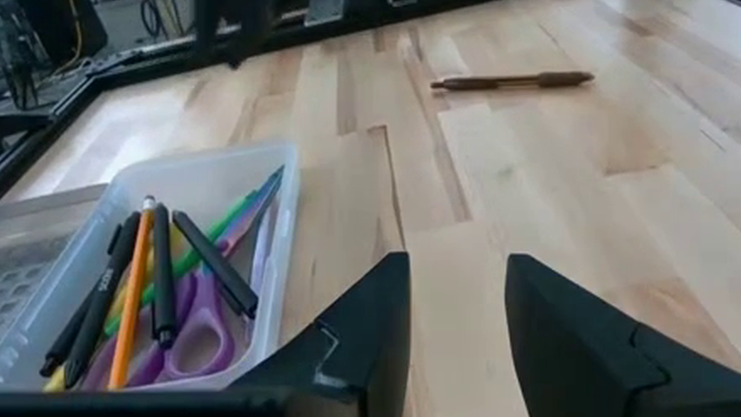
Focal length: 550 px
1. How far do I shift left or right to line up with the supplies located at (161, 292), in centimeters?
left by 14.7 cm
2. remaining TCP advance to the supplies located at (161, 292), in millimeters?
~163 mm
